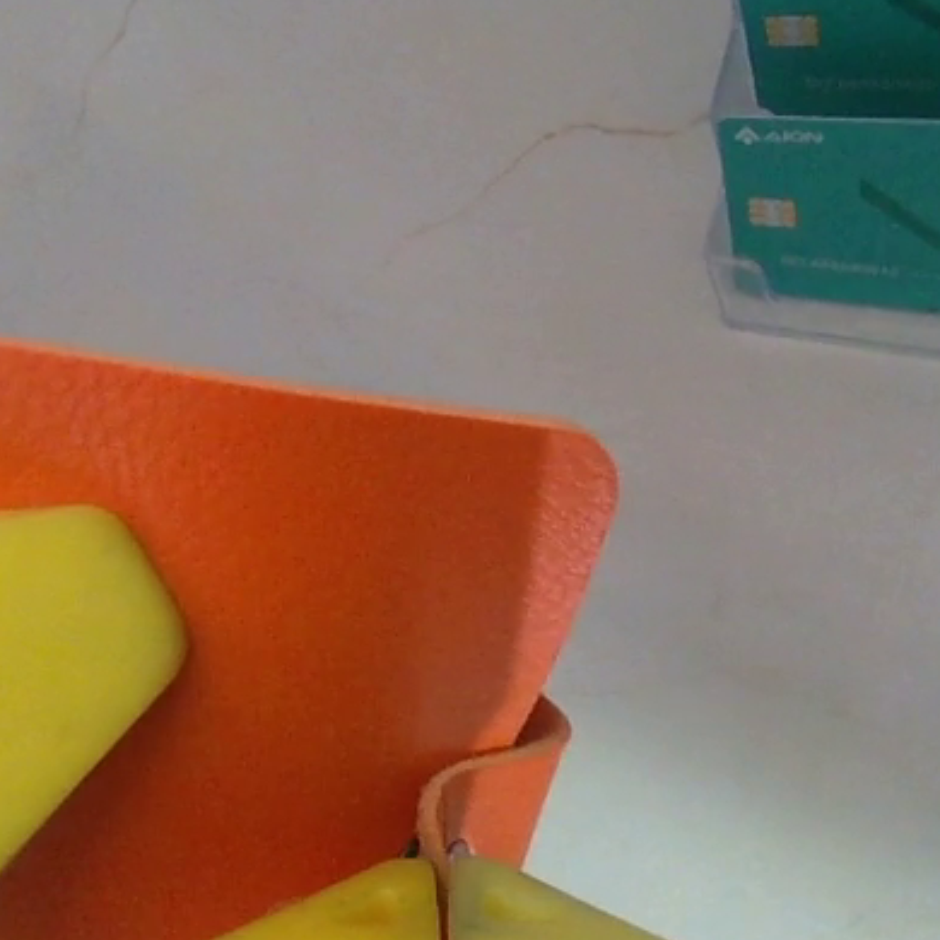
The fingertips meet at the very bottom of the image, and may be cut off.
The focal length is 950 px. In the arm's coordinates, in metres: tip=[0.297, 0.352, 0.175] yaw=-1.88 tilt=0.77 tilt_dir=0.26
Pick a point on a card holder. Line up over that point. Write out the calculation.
Card holder: at (295, 572)
Going straight down, the gripper lands at: (744, 798)
Gap right in the image ≈ -0.006 m
Gap up in the image ≈ 0.032 m
Image right, in the arm's axes = (cos(yaw), sin(yaw)) = (cos(-1.88), sin(-1.88)) = (-0.304, -0.953)
Image up, in the arm's axes = (-sin(yaw), cos(yaw)) = (0.953, -0.304)
Move = gap right · image right + gap up · image up = -0.006 · (-0.304, -0.953) + 0.032 · (0.953, -0.304) = (0.032, -0.004) m
Goal = tip + move = (0.297, 0.352) + (0.032, -0.004) = (0.329, 0.348) m
Distance to move = √(0.032² + (-0.004)²) = 0.032 m
Lined up to begin with (within 0.02 m)? 0.032 ≥ 0.02, so no
